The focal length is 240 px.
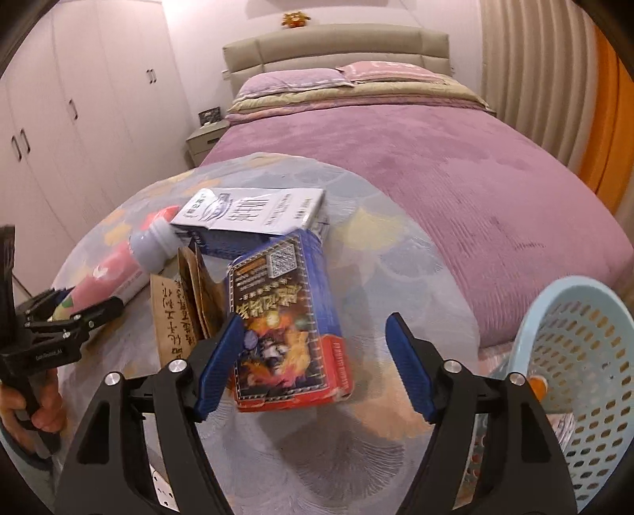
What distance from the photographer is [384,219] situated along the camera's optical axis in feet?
0.67

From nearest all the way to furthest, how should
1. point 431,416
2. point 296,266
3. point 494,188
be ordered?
point 431,416
point 296,266
point 494,188

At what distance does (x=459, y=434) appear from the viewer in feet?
0.14

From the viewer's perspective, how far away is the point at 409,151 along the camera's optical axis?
0.71m

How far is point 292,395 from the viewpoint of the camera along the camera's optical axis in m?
0.09

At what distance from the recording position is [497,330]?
31.1 centimetres

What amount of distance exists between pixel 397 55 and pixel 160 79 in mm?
1937

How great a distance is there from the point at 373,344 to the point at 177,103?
238.6 cm

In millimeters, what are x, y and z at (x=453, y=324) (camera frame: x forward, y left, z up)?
(136, -87, -43)

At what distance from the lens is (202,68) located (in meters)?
1.52

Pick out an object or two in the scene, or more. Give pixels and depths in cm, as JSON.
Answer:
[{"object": "made bed", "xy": [416, 166], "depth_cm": 63.6}]

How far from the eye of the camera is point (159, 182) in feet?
1.16

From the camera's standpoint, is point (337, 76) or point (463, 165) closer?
point (463, 165)

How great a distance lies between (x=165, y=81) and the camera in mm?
1332

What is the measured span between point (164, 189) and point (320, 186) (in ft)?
0.85

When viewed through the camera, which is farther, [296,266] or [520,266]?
[520,266]

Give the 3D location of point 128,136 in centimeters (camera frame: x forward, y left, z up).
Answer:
(105.5, 119.8, 77.4)

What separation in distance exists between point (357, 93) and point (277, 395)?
1520 mm
